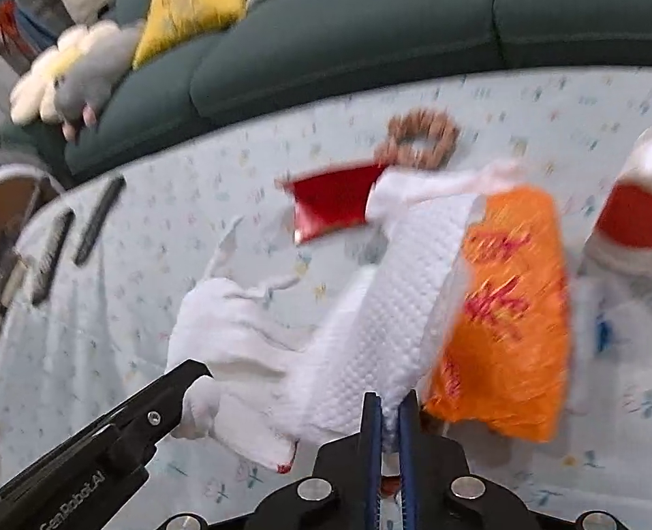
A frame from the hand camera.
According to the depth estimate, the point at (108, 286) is 18.1 in from the camera.
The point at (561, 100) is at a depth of 12.0 in.
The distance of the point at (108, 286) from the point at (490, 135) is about 17.2 in.
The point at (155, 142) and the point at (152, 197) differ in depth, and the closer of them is the point at (152, 197).
